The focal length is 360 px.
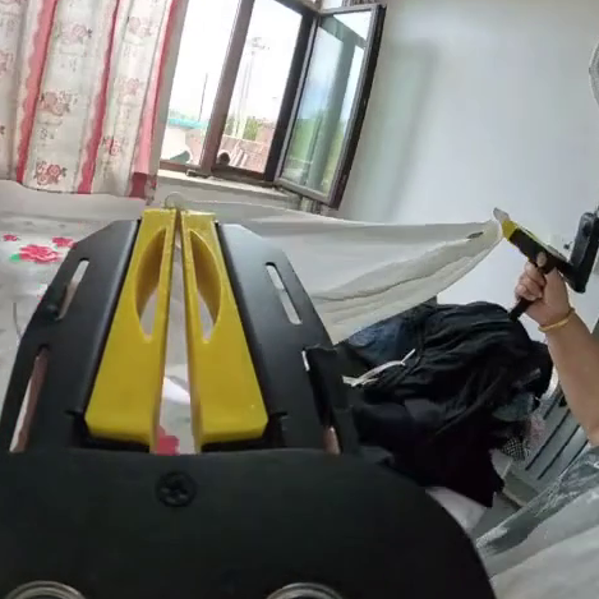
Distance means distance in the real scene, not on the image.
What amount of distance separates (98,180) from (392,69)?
2040 millimetres

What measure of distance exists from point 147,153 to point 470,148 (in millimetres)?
1837

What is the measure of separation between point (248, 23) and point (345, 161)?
1.11m

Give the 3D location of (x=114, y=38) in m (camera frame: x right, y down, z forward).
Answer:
(-0.776, -1.162, 1.160)

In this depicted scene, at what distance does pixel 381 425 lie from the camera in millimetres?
869

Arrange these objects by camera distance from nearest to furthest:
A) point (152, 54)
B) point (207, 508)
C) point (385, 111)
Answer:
point (207, 508)
point (152, 54)
point (385, 111)

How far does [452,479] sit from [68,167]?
1826mm

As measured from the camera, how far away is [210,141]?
6.804ft

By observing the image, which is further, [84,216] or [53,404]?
[84,216]

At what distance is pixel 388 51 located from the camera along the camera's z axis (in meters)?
2.12

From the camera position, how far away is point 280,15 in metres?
2.00

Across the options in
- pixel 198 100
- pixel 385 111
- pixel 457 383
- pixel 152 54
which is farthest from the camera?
pixel 385 111

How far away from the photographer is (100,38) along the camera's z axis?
1.11 m

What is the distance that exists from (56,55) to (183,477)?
172.0cm

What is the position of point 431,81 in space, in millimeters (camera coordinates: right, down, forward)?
(932, -1293, 1998)

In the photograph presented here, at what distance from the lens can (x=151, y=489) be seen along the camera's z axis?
51 mm

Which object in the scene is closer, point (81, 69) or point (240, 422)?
point (240, 422)

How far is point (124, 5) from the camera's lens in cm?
111.2

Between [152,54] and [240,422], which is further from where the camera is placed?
[152,54]

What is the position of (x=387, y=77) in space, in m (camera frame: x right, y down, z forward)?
(0.698, -1.445, 2.172)

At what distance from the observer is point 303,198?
246.4cm

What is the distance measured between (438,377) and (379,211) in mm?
1670

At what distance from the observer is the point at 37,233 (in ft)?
4.33
